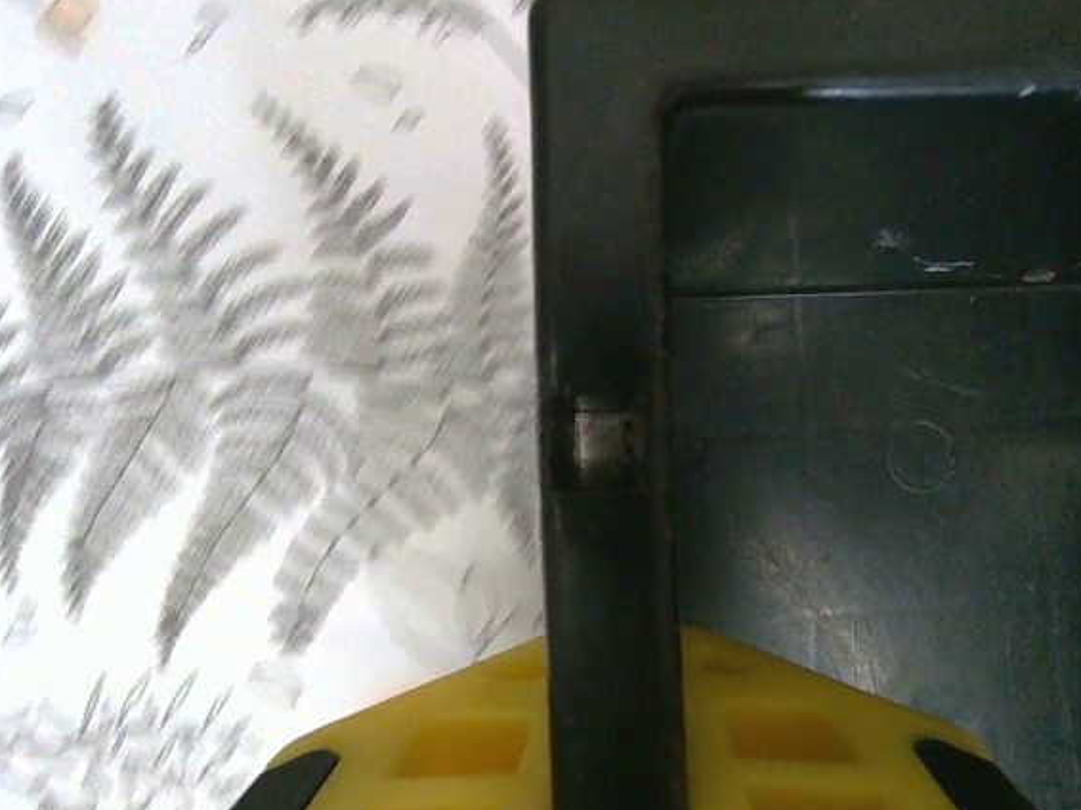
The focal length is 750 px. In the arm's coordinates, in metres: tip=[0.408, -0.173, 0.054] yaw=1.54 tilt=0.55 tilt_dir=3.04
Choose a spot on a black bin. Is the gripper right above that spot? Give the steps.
Black bin: pixel (910, 413)
Going straight down, the gripper lands at: (624, 665)
Gap right in the picture: about 0.055 m
Gap up in the picture: about 0.034 m
Picture right, in the arm's axes = (cos(yaw), sin(yaw)) = (cos(1.54), sin(1.54)) = (0.031, 1.000)
Picture up, in the arm's axes = (-sin(yaw), cos(yaw)) = (-1.000, 0.031)
Move = gap right * picture right + gap up * picture up = 0.055 * (0.031, 1.000) + 0.034 * (-1.000, 0.031) = (-0.032, 0.056) m
New position = tip + move = (0.408, -0.173) + (-0.032, 0.056) = (0.376, -0.117) m
Length of the move = sqrt((-0.032)^2 + 0.056^2) = 0.064 m
Lined up (within 0.02 m)? 0.064 >= 0.02, so no
